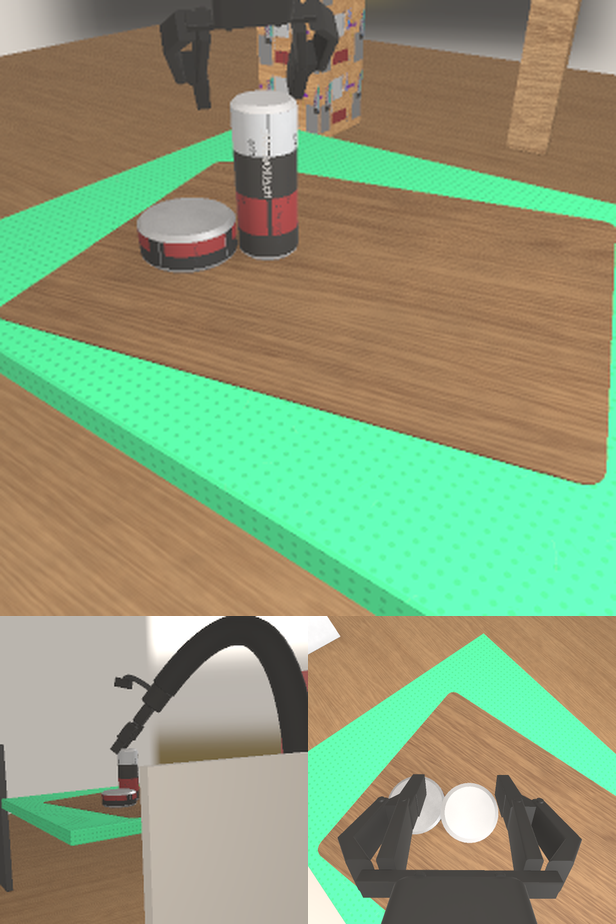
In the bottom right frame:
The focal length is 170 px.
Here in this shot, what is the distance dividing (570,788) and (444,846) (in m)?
0.239

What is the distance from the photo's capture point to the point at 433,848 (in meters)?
0.262

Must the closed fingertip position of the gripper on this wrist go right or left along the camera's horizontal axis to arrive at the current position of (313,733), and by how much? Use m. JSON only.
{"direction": "left", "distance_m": 1.011}

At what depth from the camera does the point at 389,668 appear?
1277 mm

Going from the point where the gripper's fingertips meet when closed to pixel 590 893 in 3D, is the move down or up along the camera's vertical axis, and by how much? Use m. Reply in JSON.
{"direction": "down", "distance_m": 0.178}

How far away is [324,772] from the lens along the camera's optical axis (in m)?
0.282

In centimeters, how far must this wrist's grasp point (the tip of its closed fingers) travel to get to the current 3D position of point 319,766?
27.6

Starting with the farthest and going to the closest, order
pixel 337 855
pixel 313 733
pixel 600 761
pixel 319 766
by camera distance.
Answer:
pixel 313 733, pixel 600 761, pixel 319 766, pixel 337 855

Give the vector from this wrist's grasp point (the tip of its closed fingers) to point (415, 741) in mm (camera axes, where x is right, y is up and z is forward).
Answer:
(-83, 65, 147)

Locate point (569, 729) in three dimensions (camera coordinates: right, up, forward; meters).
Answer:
(0.210, 0.079, 0.324)

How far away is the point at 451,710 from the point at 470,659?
0.420 feet

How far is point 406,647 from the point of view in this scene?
1.330 meters

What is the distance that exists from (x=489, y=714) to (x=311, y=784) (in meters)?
0.334

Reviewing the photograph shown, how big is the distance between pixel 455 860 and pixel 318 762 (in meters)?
0.284

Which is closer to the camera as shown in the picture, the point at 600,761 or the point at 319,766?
the point at 319,766

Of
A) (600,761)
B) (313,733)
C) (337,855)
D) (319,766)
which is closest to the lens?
(337,855)

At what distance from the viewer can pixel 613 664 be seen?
1.394 m

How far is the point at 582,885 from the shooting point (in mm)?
261

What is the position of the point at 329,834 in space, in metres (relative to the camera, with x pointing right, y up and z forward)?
(-0.208, -0.101, 0.260)

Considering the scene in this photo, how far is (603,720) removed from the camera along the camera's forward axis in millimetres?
1264

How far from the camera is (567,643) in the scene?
1.421 m

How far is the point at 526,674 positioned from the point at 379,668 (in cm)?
132.9

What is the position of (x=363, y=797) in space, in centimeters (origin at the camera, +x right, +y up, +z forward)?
(-16.2, -4.5, 27.5)

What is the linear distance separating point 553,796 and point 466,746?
0.176 m

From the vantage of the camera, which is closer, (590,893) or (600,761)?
(590,893)

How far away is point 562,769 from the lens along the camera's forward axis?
30.3 cm

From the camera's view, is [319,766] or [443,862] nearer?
[443,862]
